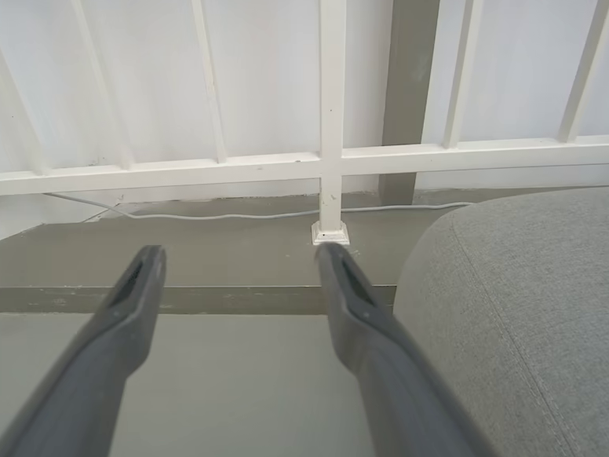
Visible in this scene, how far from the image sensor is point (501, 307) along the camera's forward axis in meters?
0.328

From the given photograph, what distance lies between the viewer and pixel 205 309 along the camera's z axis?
0.732 m

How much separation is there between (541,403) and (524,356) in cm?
3.3

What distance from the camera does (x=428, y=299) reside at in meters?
0.406

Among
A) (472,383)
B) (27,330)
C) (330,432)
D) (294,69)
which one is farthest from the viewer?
(294,69)

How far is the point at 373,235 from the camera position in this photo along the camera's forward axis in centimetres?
83.2

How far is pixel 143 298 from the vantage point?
8.2 centimetres

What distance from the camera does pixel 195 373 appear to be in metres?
0.633

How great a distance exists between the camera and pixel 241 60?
2.766ft

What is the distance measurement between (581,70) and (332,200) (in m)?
0.430

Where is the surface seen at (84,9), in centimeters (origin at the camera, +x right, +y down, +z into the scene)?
(-34.6, -35.2, 55.1)

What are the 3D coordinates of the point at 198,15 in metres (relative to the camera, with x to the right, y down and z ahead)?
(-0.162, -0.332, 0.573)

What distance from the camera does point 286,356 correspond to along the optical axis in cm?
66.4

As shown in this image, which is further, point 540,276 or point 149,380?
point 149,380

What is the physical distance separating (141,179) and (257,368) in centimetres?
41.5

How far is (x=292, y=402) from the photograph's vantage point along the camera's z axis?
0.596 metres

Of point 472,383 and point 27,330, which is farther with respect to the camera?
point 27,330

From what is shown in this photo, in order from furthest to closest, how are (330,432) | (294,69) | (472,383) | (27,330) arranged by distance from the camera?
(294,69)
(27,330)
(330,432)
(472,383)

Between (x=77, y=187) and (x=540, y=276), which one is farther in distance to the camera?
(x=77, y=187)

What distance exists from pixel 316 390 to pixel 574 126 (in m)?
0.593

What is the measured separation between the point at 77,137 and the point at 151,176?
1.233ft

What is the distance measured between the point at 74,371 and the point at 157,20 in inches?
35.62

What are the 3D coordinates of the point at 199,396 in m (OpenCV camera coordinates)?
(-0.166, 0.269, 0.599)
